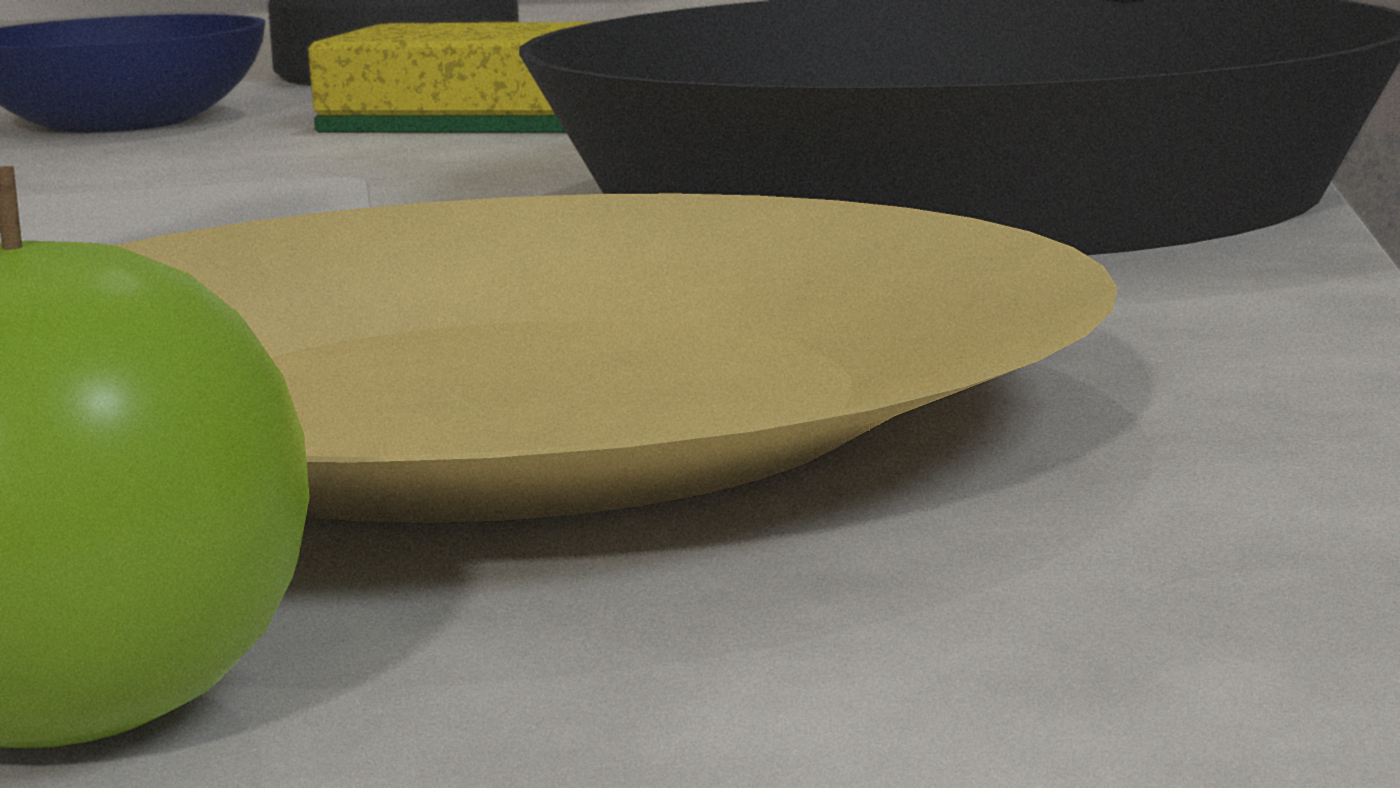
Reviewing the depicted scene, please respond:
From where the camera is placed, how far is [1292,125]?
0.610m

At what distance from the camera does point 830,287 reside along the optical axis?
0.525 meters

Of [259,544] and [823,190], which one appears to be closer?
[259,544]

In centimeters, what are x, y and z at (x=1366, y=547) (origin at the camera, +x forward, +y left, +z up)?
(38.3, -10.0, -2.3)

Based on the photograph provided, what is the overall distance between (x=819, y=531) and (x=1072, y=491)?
0.149 feet

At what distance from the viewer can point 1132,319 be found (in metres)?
0.540

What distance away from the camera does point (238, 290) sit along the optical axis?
0.535 metres

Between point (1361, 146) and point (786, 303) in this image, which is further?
point (1361, 146)

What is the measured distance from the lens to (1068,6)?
0.793m

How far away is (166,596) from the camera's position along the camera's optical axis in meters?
0.303

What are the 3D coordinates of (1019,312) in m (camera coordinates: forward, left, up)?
(0.468, -0.059, 0.015)

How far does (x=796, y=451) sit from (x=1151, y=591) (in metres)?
0.070

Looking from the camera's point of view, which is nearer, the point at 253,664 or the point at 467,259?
the point at 253,664

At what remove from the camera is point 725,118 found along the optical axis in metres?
0.600

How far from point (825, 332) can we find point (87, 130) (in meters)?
0.463

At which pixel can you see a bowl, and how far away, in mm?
(124,70), 865 mm

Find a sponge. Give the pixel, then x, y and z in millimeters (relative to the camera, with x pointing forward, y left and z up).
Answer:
(430, 80), at (855, 90, 105)

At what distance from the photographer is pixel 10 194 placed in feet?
1.037

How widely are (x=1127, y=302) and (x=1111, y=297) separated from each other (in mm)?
111
